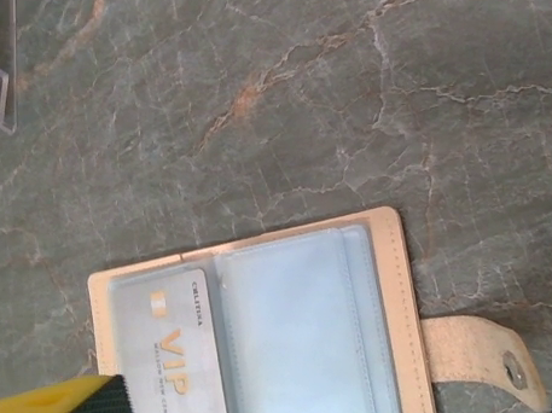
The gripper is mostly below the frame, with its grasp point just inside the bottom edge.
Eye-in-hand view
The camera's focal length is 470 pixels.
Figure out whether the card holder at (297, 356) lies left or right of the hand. left
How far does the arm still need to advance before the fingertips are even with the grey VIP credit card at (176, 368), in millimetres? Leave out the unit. 83
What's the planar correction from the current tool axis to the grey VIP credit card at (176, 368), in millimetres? left by 69 and down by 72
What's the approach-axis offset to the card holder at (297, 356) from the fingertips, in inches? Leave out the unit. 2.7
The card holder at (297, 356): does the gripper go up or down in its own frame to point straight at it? down
